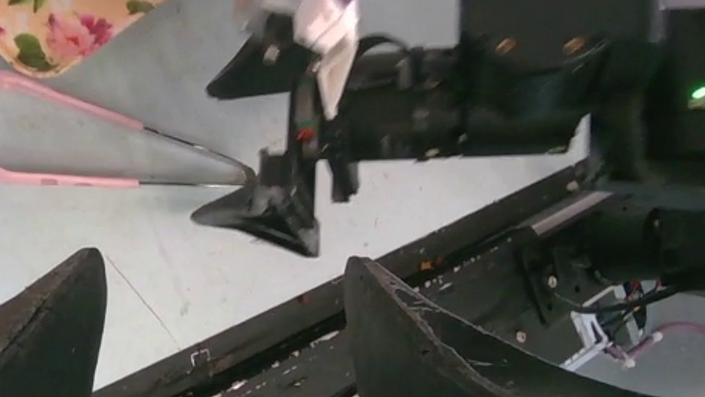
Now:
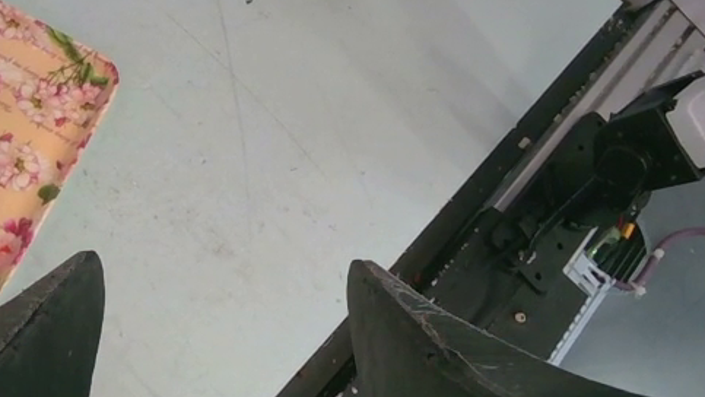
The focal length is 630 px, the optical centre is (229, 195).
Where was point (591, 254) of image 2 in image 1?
[596, 313]
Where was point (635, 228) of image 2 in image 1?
[641, 309]
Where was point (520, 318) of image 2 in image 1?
[520, 337]
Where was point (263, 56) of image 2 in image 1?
out of view
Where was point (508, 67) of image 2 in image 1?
hidden
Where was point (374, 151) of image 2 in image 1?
hidden
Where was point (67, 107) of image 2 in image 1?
out of view
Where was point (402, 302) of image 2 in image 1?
on the gripper
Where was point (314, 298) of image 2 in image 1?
[344, 232]
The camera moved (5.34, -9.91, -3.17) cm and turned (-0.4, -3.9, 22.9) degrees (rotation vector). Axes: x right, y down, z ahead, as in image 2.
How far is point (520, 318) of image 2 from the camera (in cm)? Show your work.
In image 1: (520, 337)
Lens distortion: small
With the camera's turn undone = (520, 337) rotated by (0.4, 3.9, -22.9) degrees = (606, 200)
Parallax in y = 200 - 318 = -118 px
Pixels from centre = 200 - 195 = 5 px
Depth = (focal length * move down - pixels from centre * move ahead) / parallax = (630 * (-9.91) - 5 * (-3.17)) / (-118) = (-6243.3 - (-15.85)) / (-118) = -6227.45 / (-118) = 52.8 cm
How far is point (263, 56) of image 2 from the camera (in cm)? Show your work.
In image 1: out of view, so can't triangulate
Depth ≈ 54.9 cm
